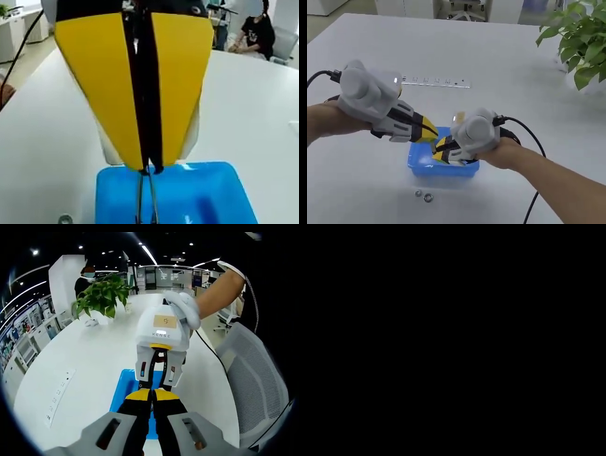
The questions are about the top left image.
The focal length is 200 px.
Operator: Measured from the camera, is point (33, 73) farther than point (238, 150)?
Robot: yes
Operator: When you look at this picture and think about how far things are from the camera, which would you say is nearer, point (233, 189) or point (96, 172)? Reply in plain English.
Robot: Of point (233, 189) and point (96, 172), the lower depth value goes to point (233, 189).
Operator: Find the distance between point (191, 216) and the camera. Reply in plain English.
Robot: From the lens, point (191, 216) is about 171 mm away.
